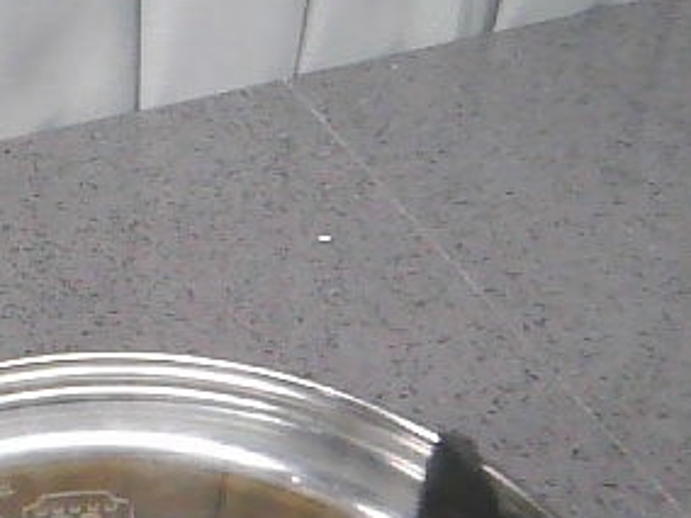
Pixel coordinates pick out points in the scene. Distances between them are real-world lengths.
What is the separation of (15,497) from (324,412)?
77mm

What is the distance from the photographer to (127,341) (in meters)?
0.48

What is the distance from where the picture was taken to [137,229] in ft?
1.75

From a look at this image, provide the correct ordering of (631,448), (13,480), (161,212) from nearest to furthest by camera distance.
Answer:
1. (13,480)
2. (631,448)
3. (161,212)

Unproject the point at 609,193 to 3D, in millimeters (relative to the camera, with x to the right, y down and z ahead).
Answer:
(125, -31, 600)

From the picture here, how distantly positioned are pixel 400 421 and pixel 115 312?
0.24m

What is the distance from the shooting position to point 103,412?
0.28 m

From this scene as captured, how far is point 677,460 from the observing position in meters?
0.47

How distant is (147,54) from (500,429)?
261 mm

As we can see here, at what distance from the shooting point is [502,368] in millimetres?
498

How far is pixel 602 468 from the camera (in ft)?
1.52

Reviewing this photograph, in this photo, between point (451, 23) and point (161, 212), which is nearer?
point (161, 212)

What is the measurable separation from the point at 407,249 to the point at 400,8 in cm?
17.4

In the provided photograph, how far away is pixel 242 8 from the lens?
0.60 meters

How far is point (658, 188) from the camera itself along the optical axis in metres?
0.61

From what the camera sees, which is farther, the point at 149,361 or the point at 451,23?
the point at 451,23

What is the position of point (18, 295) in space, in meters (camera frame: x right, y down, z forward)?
(-0.138, 0.015, 0.492)

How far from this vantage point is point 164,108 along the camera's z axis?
61.0 cm

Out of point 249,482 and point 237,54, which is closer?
point 249,482

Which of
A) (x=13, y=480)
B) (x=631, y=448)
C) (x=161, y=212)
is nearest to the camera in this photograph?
(x=13, y=480)

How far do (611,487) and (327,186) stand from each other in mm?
200

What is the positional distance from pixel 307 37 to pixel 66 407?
0.40 m

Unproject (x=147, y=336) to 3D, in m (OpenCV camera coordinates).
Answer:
(-0.081, 0.032, 0.484)
